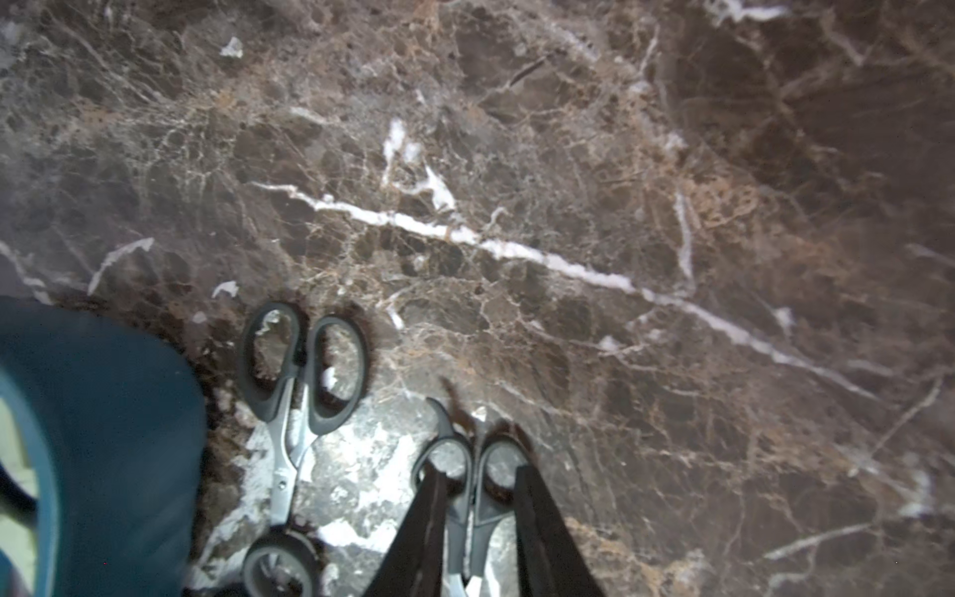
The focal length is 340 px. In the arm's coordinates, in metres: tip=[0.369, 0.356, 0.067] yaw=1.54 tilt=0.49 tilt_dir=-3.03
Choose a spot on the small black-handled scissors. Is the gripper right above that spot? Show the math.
Small black-handled scissors: pixel (479, 496)
Where the gripper would land: (484, 423)
Error right in the picture ≈ -0.002 m
Error up in the picture ≈ -0.030 m
Picture right, in the arm's axes = (cos(yaw), sin(yaw)) = (cos(1.54), sin(1.54)) = (0.031, 1.000)
Picture up, in the arm's axes = (-sin(yaw), cos(yaw)) = (-1.000, 0.031)
Move = error right × picture right + error up × picture up = -0.002 × (0.031, 1.000) + (-0.030) × (-1.000, 0.031) = (0.030, -0.003) m
Goal = tip + move = (0.369, 0.356) + (0.030, -0.003) = (0.399, 0.353) m
Distance to move = √(0.030² + (-0.003)²) = 0.030 m
Lined up (within 0.02 m)? 0.030 ≥ 0.02, so no
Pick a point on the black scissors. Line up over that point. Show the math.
Black scissors: pixel (286, 546)
Where the gripper would land: (484, 423)
Error right in the picture ≈ -0.087 m
Error up in the picture ≈ -0.052 m
Picture right, in the arm's axes = (cos(yaw), sin(yaw)) = (cos(1.54), sin(1.54)) = (0.031, 1.000)
Picture up, in the arm's axes = (-sin(yaw), cos(yaw)) = (-1.000, 0.031)
Move = error right × picture right + error up × picture up = -0.087 × (0.031, 1.000) + (-0.052) × (-1.000, 0.031) = (0.049, -0.089) m
Goal = tip + move = (0.369, 0.356) + (0.049, -0.089) = (0.418, 0.267) m
Distance to move = √(0.049² + (-0.089)²) = 0.102 m
Lined up to begin with (within 0.02 m)? 0.102 ≥ 0.02, so no
